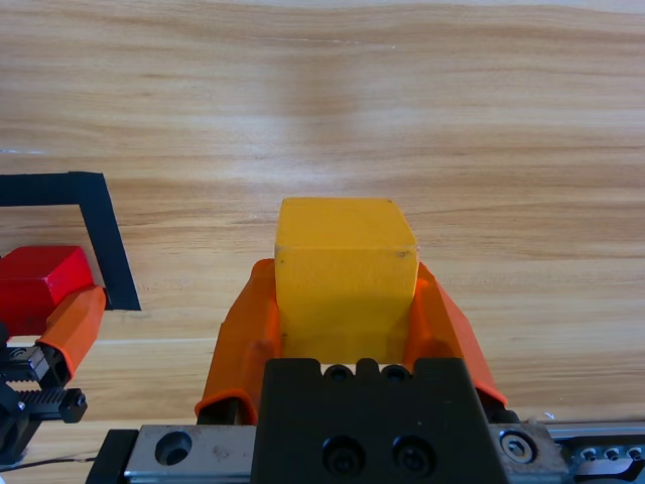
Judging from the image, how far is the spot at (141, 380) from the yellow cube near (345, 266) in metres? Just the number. 0.275
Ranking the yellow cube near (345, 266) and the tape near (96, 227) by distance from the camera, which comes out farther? tape
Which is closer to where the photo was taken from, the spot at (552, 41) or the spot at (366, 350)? spot at (366, 350)
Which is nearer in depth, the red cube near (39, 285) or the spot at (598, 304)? red cube near (39, 285)
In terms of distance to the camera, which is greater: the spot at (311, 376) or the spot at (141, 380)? spot at (141, 380)
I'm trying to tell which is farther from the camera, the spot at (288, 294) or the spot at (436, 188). spot at (436, 188)
